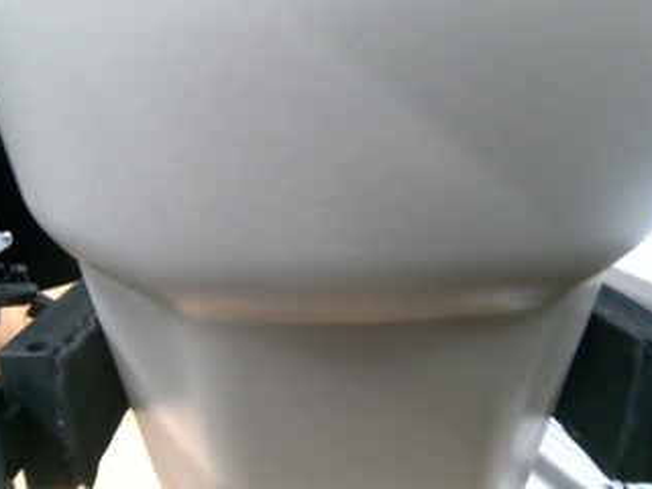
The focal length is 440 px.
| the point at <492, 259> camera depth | 4.7 cm |
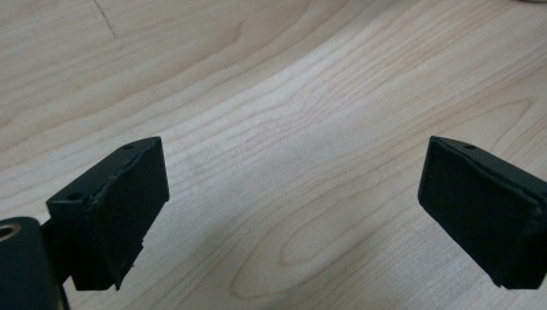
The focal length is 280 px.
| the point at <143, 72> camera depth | 15.4 cm |
